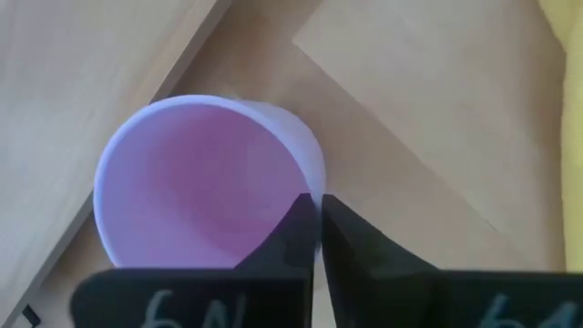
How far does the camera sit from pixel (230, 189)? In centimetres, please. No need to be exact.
roughly 17 centimetres
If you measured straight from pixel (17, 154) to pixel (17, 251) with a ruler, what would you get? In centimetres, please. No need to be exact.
roughly 7 centimetres
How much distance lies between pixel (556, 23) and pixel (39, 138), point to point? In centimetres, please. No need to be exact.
roughly 30 centimetres
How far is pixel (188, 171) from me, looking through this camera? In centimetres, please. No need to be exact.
roughly 15 centimetres
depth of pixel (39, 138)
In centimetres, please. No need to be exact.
roughly 19 centimetres
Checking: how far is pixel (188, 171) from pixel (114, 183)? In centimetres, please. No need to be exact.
roughly 4 centimetres
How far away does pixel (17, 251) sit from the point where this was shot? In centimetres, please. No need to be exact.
roughly 21 centimetres
